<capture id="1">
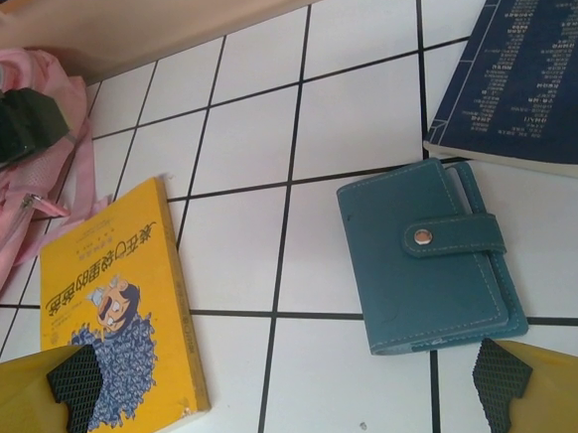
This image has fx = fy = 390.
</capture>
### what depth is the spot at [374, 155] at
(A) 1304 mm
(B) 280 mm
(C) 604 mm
B

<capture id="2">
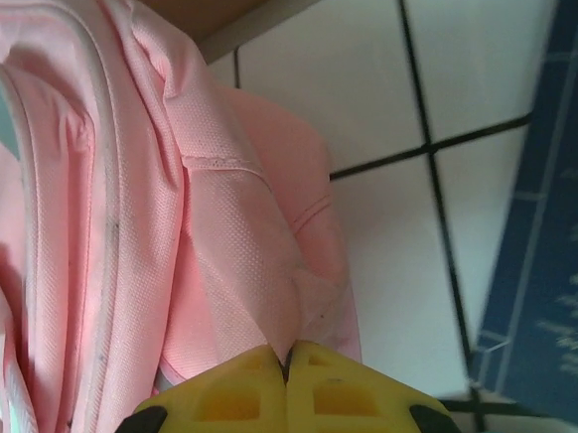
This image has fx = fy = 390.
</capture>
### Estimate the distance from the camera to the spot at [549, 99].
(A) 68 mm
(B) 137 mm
B

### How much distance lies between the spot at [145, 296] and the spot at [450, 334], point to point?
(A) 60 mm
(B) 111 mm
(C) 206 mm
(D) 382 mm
B

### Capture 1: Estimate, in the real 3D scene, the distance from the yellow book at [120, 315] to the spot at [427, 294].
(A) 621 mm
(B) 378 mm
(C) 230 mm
C

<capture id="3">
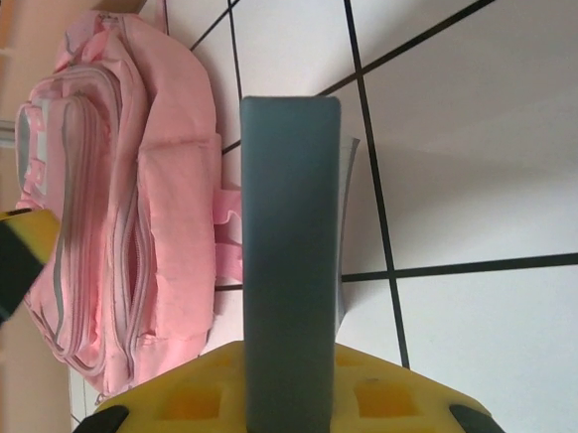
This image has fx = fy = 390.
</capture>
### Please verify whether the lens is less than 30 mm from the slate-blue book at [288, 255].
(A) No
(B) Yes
A

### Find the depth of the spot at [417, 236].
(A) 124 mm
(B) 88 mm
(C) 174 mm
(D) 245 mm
C

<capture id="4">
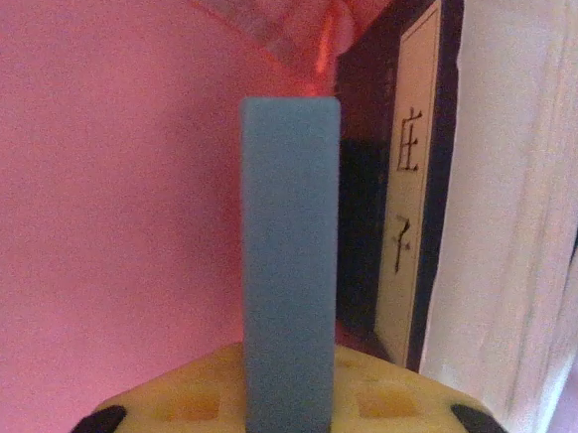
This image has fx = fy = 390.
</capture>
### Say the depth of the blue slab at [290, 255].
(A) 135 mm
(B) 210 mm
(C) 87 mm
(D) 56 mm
D

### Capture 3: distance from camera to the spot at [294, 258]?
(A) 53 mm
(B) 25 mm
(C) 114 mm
A

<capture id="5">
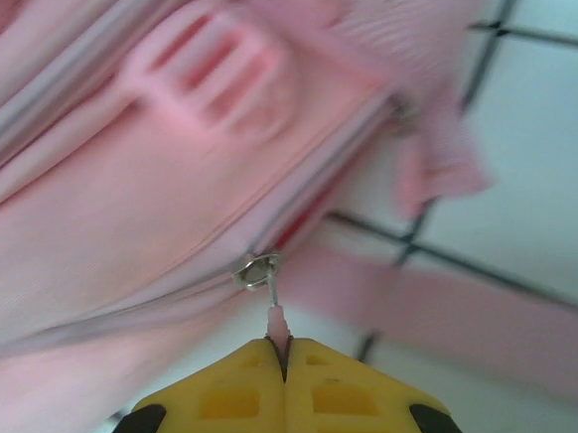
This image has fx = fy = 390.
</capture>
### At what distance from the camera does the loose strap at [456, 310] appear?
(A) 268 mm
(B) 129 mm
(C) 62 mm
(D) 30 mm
B

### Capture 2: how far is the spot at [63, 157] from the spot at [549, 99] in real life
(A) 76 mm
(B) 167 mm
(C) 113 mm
B

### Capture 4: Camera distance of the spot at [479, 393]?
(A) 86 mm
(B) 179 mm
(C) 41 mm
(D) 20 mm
A

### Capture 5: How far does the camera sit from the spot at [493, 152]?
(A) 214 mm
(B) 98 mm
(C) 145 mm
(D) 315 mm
C

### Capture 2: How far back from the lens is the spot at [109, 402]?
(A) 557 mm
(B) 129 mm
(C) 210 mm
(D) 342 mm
B

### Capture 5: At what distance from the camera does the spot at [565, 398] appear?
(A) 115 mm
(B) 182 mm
A

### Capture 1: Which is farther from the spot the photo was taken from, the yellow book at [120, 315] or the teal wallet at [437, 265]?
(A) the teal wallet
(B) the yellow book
B

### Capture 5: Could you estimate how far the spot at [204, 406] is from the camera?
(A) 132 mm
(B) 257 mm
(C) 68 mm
C

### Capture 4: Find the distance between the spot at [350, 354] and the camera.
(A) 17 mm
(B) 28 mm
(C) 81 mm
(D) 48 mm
C

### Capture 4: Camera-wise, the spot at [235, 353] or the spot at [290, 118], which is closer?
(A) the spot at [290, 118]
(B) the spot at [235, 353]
A

